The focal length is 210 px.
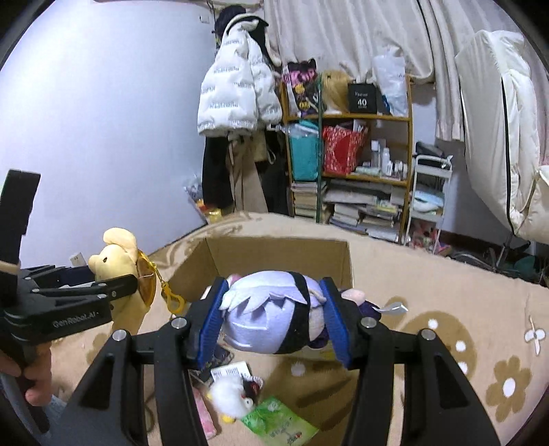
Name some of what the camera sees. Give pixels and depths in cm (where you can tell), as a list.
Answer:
- green packet [278,424]
- small white fluffy toy [232,400]: 17.9 cm
- yellow keyring clip [173,300]

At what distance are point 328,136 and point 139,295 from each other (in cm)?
106.6

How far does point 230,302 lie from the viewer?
0.096m

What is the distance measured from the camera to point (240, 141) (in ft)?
3.670

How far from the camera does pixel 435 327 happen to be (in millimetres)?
242

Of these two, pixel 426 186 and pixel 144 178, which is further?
pixel 144 178

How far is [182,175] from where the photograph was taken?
125.8 cm

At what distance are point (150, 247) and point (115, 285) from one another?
4.087ft

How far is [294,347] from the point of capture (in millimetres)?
95

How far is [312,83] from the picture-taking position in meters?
0.924

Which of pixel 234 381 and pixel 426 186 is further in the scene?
pixel 426 186

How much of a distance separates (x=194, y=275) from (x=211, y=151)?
971 millimetres

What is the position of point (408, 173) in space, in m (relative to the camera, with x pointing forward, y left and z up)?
(0.859, -0.658, 0.265)

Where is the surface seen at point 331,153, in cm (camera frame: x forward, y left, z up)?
(102.8, -30.2, 38.9)

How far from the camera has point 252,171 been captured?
3.999 feet

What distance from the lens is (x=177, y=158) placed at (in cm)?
119.9

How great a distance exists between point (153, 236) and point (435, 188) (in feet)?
5.633

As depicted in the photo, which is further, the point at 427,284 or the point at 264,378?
the point at 427,284
